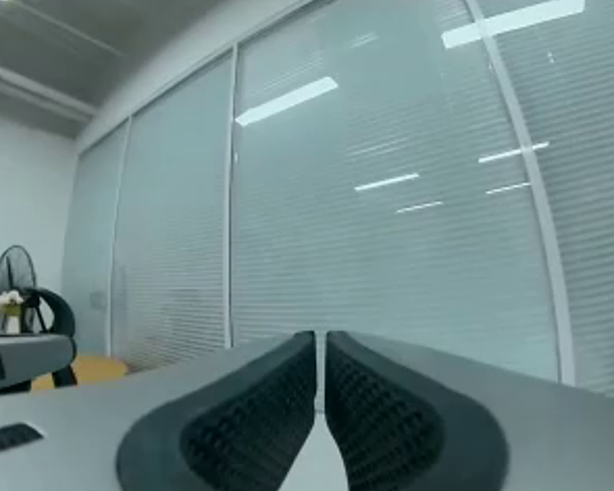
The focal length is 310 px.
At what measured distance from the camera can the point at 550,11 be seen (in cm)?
69.6

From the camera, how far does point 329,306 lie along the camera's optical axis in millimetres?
1102

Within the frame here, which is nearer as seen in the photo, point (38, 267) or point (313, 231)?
point (313, 231)

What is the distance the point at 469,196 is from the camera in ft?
2.838

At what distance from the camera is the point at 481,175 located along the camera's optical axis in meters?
0.845

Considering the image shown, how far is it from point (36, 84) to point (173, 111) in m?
1.877

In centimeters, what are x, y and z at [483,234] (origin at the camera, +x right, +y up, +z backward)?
(50.7, 1.6, -83.9)

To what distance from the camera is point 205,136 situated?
160.5cm

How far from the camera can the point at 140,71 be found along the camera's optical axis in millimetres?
2275

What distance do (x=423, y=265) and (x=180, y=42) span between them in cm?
230.5

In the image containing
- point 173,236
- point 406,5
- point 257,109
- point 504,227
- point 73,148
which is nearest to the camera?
point 504,227

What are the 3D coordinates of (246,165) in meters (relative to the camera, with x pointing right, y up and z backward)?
(-0.279, 0.359, -1.387)

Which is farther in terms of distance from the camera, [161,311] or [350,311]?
[161,311]

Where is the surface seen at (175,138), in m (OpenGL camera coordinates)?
(-0.817, 0.632, -1.774)

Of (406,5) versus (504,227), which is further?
(406,5)

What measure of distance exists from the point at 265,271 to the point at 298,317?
232mm

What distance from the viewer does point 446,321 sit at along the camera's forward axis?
0.885 metres

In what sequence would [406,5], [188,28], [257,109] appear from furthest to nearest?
[188,28] > [257,109] > [406,5]

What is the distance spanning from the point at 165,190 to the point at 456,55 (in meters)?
1.661

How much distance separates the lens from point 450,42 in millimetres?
898

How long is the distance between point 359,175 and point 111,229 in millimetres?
1953

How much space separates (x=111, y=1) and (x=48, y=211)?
7.448 feet

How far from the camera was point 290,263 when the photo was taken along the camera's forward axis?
3.957 ft
